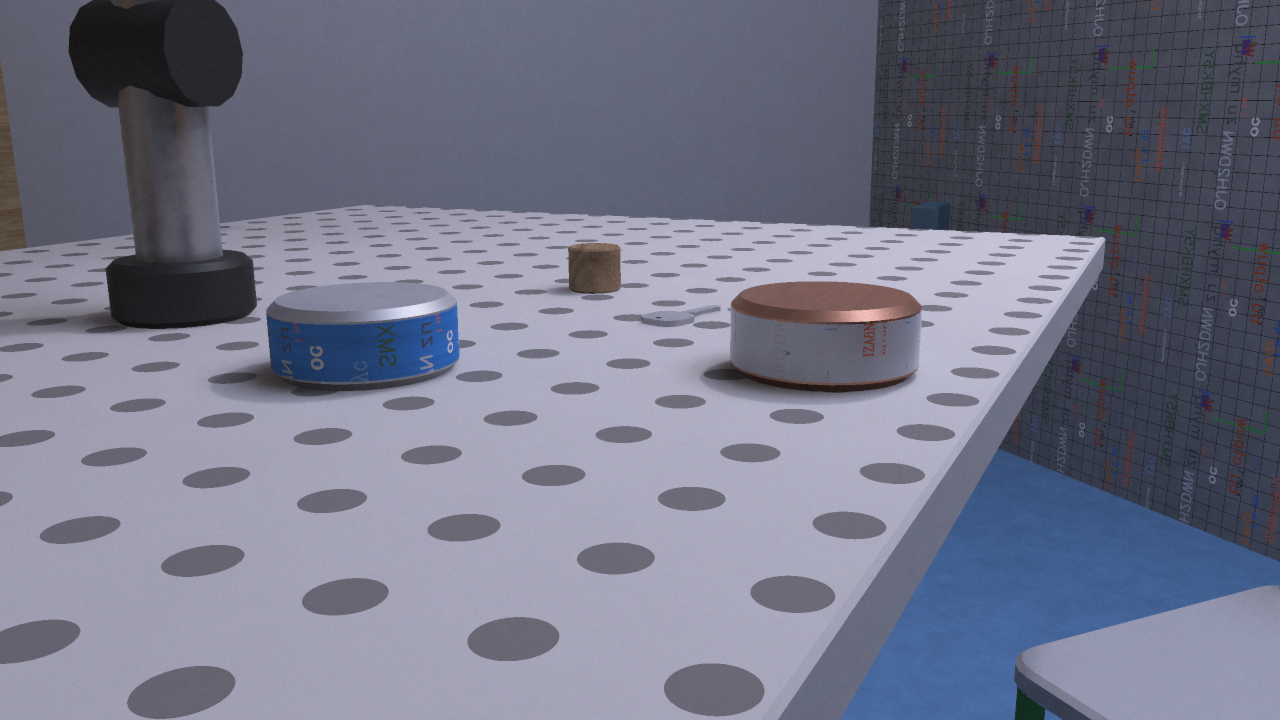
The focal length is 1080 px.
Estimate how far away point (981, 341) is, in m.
0.55
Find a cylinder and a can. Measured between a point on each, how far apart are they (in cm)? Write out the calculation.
Cylinder: at (594, 268), depth ≈ 69.4 cm
Can: at (363, 335), depth ≈ 45.8 cm
Gap in the image plane ≈ 10.1 cm
Depth gap = 69.4 - 45.8 = 23.6 cm
Distance = √(gap in the image plane² + depth gap²) = √(10.1² + 23.6²) = 25.7 cm
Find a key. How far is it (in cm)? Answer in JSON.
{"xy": [676, 316], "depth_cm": 60.5}
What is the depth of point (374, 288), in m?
0.52
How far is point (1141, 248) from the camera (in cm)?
265.3
